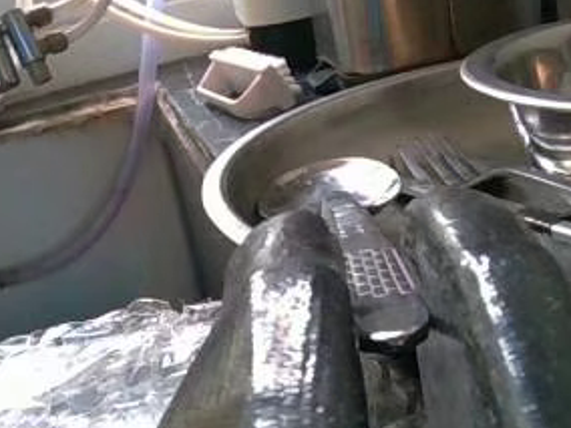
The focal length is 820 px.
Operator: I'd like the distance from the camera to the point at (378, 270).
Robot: 3.8 in
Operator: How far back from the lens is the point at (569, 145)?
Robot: 7.5 in
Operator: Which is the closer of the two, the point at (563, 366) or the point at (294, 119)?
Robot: the point at (563, 366)
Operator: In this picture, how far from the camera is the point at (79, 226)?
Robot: 21.8 in
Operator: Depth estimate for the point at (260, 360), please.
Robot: 2.6 in
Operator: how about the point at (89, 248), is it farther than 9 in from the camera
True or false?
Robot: true
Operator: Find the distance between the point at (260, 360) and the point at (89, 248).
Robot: 20.1 in
